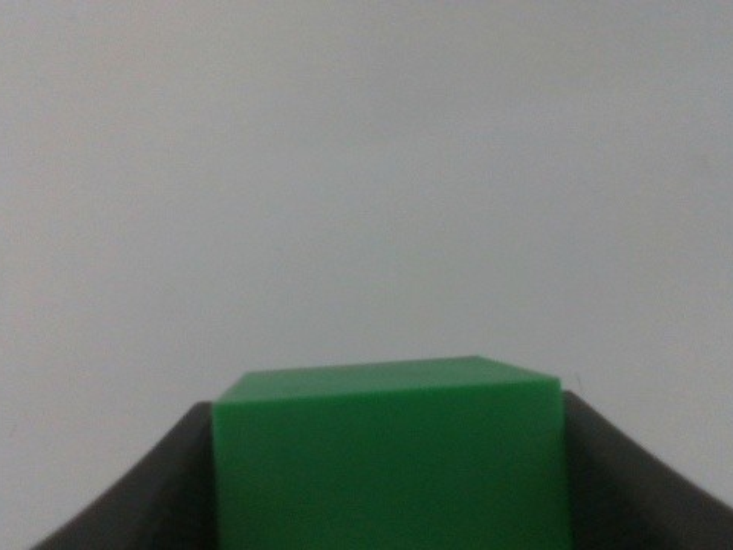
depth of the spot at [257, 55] Around 28.7 cm.
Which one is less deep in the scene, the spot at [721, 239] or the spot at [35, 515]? Closer: the spot at [35, 515]
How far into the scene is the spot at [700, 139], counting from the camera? 30.6 cm or so.
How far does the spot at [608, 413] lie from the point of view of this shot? The camera is 28.6 cm from the spot at [608, 413].
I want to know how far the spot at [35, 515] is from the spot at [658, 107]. That's roughly 30.3 cm.
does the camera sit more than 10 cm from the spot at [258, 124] yes
